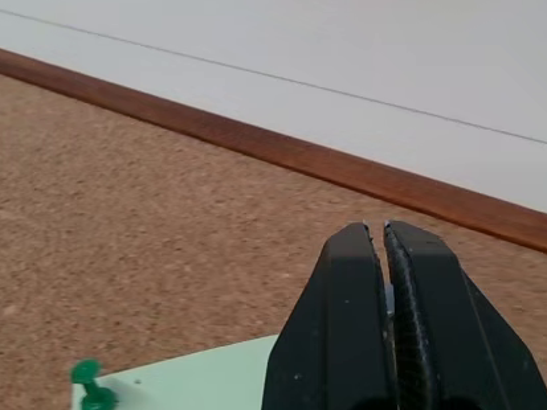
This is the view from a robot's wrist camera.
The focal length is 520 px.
> how far away is the surface at (302, 337) from the camera in this shot
No need to be exact.
3 in.
> How far apart, point to point, are the surface at (517, 322) and the surface at (243, 191)? No need to be exact.
4 in.
> how much further back is the surface at (233, 203) compared to the surface at (517, 322)
No need to be exact.
2 in.
> between the surface at (436, 105) and the surface at (509, 232) which is further from camera
The surface at (436, 105).
> How far into the scene is the surface at (470, 195), counting from the camera? No need to be exact.
7 in.
> distance the surface at (233, 203) and the surface at (509, 232)
No need to be exact.
4 in.
> depth from camera for the surface at (243, 191)
No need to be exact.
7 in.
> Any idea how far the surface at (470, 195) is from the surface at (436, 105)? No need to be exact.
3 in.
